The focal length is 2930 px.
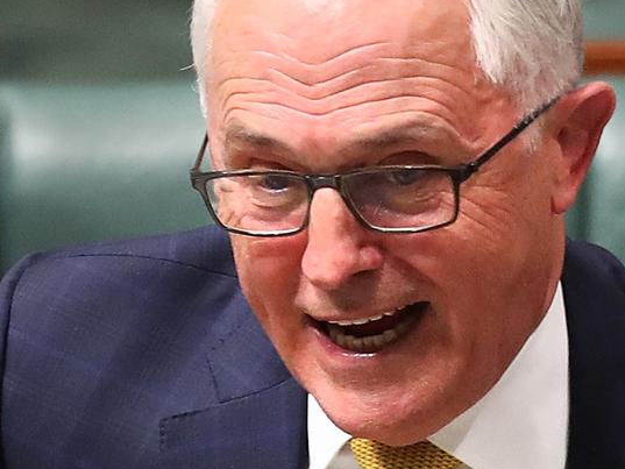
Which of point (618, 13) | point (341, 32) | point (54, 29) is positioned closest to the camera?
point (341, 32)

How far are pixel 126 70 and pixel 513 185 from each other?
5.63 meters

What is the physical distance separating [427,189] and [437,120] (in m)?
0.07

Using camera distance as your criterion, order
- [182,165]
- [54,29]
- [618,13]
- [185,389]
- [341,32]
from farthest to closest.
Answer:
[54,29], [618,13], [182,165], [185,389], [341,32]

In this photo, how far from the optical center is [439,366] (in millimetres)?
2397

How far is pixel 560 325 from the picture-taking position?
2.81 metres

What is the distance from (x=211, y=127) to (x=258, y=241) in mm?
137

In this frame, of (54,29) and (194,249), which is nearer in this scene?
(194,249)

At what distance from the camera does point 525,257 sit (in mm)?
2454

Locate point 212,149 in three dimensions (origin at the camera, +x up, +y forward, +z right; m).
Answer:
(0.07, 2.51, -0.09)

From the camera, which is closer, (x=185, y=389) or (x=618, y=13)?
(x=185, y=389)

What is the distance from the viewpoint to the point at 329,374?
7.99 ft

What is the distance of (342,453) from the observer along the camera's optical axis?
109 inches

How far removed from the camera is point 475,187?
2.34 meters

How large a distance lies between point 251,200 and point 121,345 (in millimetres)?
569

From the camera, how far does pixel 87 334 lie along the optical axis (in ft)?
9.77

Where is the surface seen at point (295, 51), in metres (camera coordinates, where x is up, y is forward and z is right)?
(0.14, 2.29, -0.01)

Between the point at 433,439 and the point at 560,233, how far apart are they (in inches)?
8.7

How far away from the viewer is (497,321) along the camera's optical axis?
2.47 m

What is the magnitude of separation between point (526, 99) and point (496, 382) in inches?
15.5

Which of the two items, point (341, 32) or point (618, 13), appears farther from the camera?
point (618, 13)

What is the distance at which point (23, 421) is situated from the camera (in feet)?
9.74

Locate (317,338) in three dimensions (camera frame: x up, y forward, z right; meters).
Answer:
(-0.09, 2.45, 0.00)
